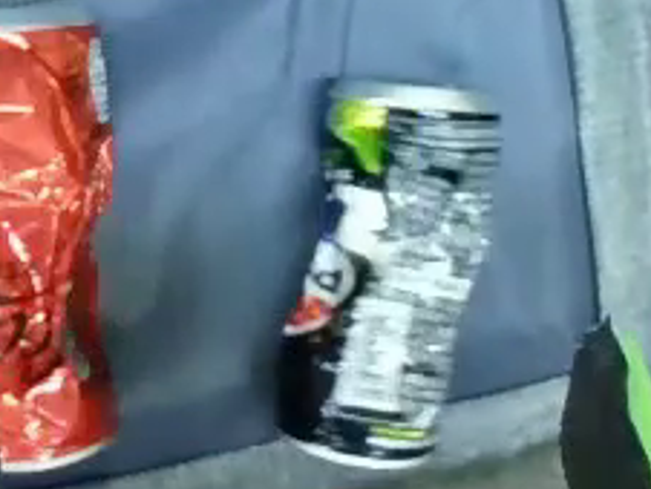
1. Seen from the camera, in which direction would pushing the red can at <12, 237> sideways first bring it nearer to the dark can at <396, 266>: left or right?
right
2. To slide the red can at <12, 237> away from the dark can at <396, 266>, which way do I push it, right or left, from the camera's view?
left
